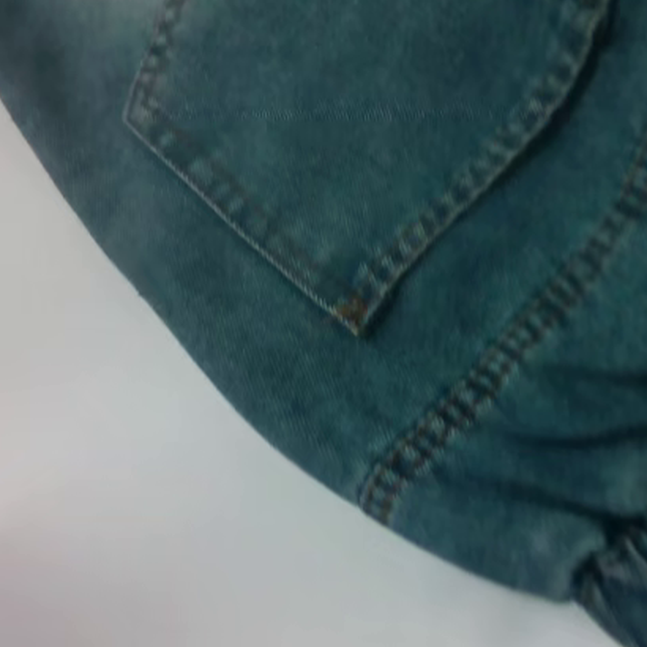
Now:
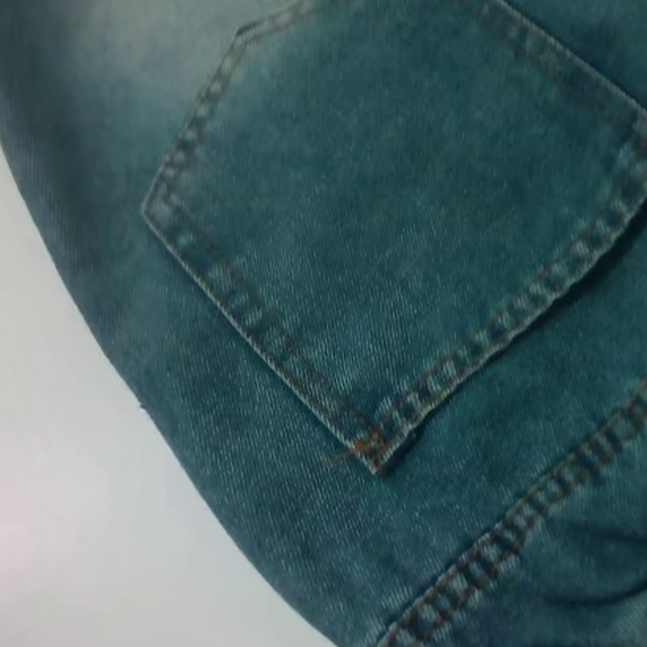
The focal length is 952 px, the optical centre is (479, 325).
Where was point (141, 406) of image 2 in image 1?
[138, 294]
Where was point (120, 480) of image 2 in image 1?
[127, 369]
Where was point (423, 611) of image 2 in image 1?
[405, 452]
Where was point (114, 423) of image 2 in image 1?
[117, 319]
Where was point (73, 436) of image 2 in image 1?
[80, 334]
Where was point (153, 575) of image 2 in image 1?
[165, 451]
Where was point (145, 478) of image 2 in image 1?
[150, 366]
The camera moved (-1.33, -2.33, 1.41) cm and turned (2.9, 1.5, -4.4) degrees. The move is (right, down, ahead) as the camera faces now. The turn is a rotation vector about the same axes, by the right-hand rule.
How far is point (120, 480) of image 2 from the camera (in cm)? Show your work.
Same point in image 1: (127, 369)
Lens distortion: small
Without the rotation = (127, 369) rotated by (-2.9, -1.5, 4.4) degrees = (93, 390)
Parallax in y = 390 - 480 = -90 px
Pixels from centre = 390 - 325 = 65 px
Depth = (focal length × move down - pixels from centre × move ahead) / parallax = (952 × (-2.33) - 65 × 1.41) / (-90) = (-2218.16 - 91.65) / (-90) = -2309.81 / (-90) = 25.7 cm
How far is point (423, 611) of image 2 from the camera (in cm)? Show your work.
Same point in image 1: (405, 452)
Lens distortion: small
Without the rotation = (405, 452) rotated by (-2.9, -1.5, 4.4) degrees = (368, 495)
Parallax in y = 495 - 611 = -116 px
Pixels from centre = 495 - 325 = 170 px
Depth = (focal length × move down - pixels from centre × move ahead) / parallax = (952 × (-2.33) - 170 × 1.41) / (-116) = (-2218.16 - 239.7) / (-116) = -2457.86 / (-116) = 21.2 cm
